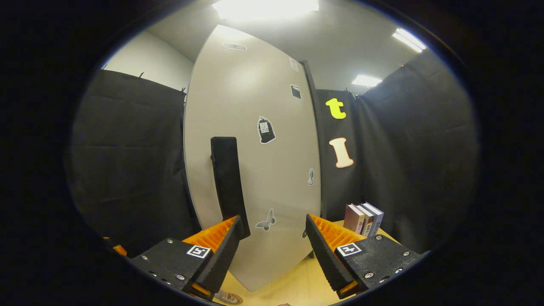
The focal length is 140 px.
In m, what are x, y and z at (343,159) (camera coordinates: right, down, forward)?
(0.622, 0.029, 1.089)

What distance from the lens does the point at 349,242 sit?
0.074m

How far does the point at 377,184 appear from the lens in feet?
2.810

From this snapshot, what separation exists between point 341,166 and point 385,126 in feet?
1.856

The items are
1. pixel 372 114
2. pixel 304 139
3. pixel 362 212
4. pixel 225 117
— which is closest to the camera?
pixel 225 117

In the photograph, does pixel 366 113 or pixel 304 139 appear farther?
pixel 366 113

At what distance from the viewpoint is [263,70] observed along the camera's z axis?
235 mm

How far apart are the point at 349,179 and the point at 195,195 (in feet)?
3.922

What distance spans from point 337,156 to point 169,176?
1.241 m

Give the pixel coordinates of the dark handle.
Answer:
(228, 180)

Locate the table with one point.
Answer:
[298,288]

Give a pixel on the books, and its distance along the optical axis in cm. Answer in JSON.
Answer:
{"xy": [368, 217], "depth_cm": 41.2}

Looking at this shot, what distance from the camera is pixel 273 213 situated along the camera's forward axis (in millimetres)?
236

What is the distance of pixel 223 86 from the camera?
0.544 feet

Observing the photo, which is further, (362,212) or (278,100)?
(362,212)

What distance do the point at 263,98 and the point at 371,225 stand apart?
667mm

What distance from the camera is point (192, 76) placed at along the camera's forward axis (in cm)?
12.5

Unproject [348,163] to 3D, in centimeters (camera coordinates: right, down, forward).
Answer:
(67.3, 7.2, 107.3)

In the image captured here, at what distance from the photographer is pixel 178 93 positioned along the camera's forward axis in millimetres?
684

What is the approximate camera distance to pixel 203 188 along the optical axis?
13.9 cm

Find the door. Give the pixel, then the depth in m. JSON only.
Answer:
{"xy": [263, 161], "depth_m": 0.225}
